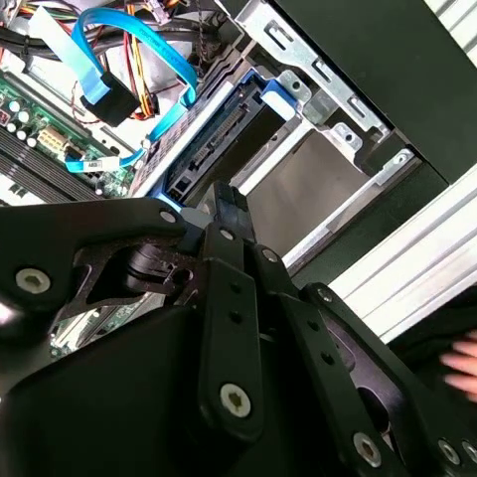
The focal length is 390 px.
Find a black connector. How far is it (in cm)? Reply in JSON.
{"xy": [120, 101], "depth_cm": 13.3}
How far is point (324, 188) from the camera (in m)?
0.251
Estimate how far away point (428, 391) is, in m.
0.097
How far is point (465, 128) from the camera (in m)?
0.166
